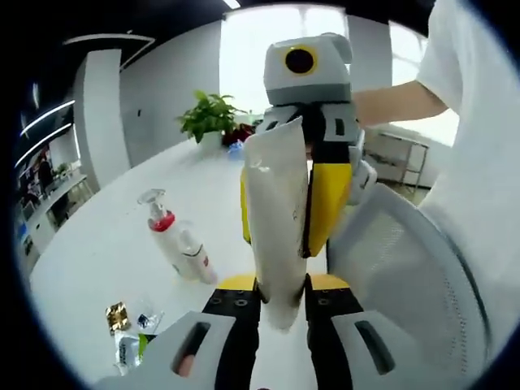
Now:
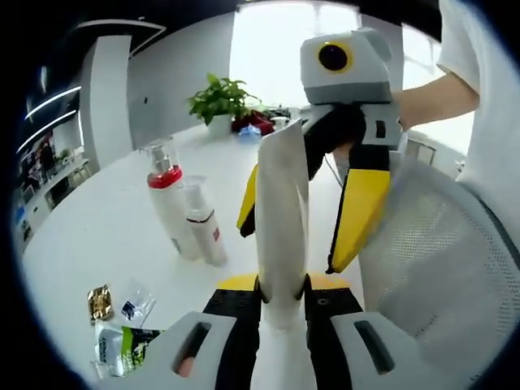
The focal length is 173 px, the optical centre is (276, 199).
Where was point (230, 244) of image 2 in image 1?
[219, 265]
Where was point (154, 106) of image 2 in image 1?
[148, 118]
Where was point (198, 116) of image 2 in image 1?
[189, 134]
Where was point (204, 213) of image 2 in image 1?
[194, 249]
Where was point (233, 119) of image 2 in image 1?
[223, 133]
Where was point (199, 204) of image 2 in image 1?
[190, 243]
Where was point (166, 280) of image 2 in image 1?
[171, 296]
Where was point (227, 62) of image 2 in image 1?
[216, 72]
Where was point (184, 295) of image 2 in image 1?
[185, 307]
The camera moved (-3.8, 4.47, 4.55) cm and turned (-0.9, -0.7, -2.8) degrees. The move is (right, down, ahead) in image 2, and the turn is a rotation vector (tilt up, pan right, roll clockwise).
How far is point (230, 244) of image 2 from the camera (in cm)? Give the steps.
Same point in image 1: (219, 265)
Lens distortion: too large to triangulate
Depth: about 25.1 cm
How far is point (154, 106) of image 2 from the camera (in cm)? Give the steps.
Same point in image 1: (148, 118)
Lens distortion: too large to triangulate
Depth: about 199.2 cm
